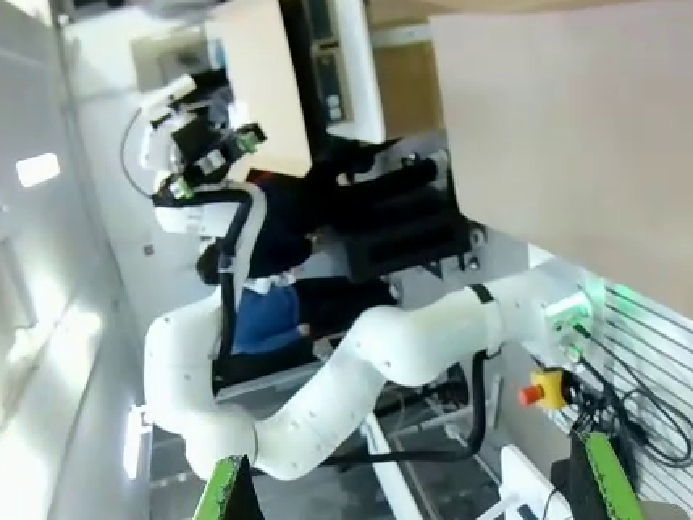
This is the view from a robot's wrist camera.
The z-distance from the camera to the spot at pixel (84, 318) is 4.16 m.
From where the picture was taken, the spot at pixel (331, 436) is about 0.87 m away.
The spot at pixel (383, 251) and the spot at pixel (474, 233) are 0.50 m apart.
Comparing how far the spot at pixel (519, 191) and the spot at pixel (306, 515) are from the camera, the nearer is the spot at pixel (519, 191).
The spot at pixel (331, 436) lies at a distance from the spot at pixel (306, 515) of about 3.11 m.
